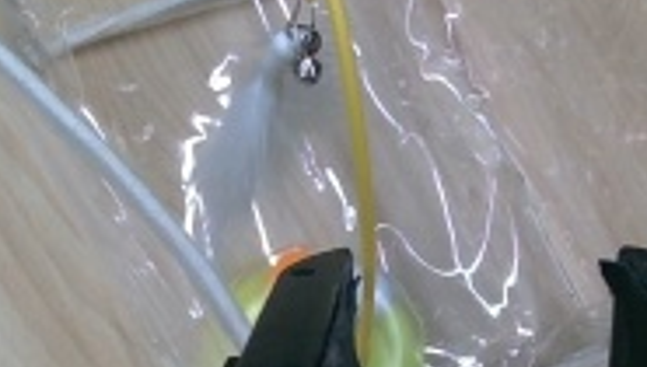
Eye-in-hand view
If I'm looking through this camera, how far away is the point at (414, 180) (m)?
The point at (414, 180) sits about 0.371 m away.
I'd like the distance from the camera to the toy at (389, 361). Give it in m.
That's 0.337 m.
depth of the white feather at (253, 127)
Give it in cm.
37.0 cm, roughly.
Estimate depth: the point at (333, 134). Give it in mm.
It's about 374 mm away.
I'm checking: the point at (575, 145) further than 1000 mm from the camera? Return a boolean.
False
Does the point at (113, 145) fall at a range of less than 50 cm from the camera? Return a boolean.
True
